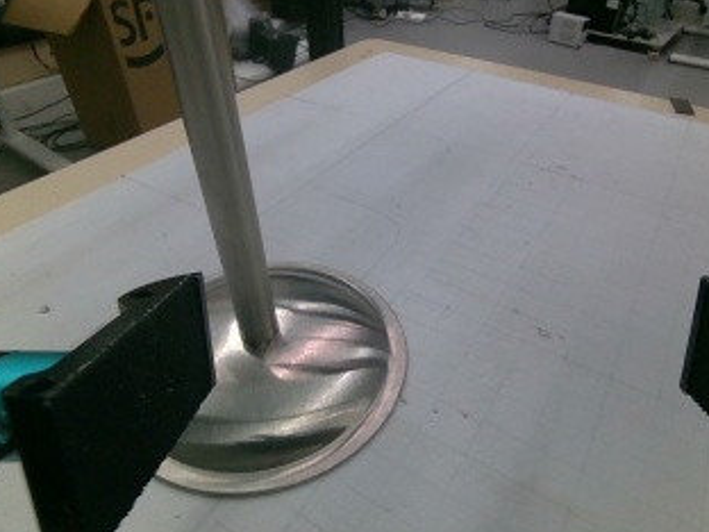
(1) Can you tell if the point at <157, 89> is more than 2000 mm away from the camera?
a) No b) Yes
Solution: a
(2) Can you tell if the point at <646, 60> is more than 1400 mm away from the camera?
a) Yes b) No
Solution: a
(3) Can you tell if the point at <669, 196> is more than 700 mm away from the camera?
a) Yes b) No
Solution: b
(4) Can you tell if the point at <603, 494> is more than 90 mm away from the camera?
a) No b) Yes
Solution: b
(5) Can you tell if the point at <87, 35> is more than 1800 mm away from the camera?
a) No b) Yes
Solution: a
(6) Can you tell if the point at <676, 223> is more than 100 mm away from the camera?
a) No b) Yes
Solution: b
